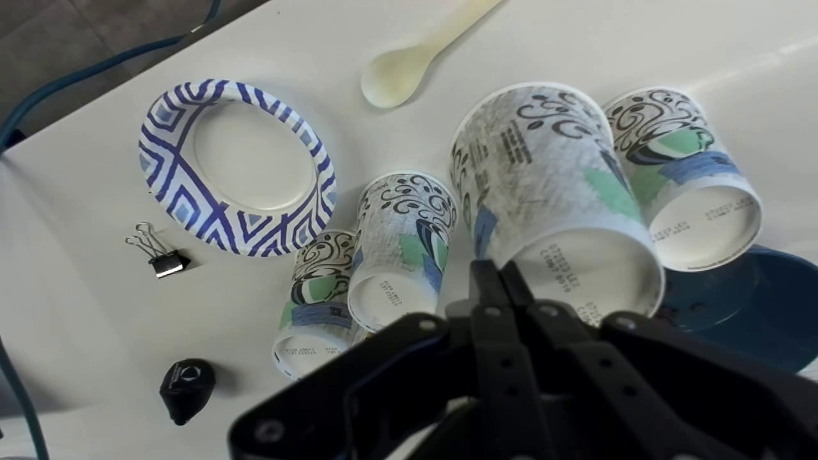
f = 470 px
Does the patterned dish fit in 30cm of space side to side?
yes
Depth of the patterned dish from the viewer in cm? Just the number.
40
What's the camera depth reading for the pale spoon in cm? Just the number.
33
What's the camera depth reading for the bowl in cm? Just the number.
43
